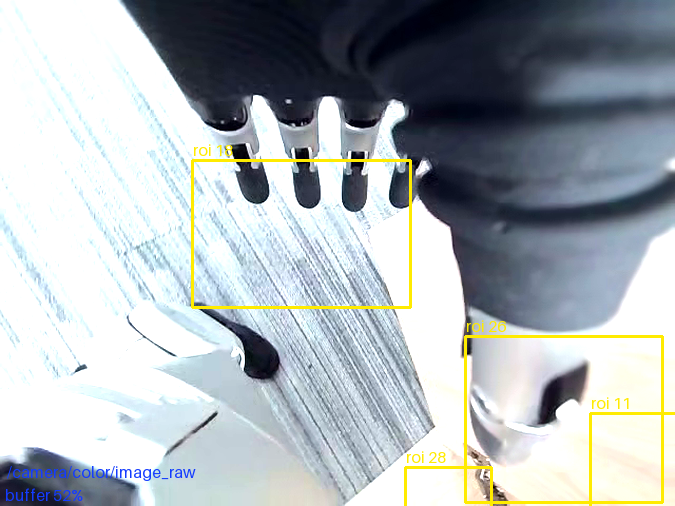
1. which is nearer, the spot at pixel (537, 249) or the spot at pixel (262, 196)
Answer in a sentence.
That would be the spot at pixel (537, 249).
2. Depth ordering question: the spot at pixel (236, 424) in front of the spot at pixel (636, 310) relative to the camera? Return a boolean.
true
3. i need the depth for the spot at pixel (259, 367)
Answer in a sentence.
Its depth is about 56 centimeters.
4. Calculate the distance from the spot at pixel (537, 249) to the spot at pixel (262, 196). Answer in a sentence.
The distance is about 16 centimeters.
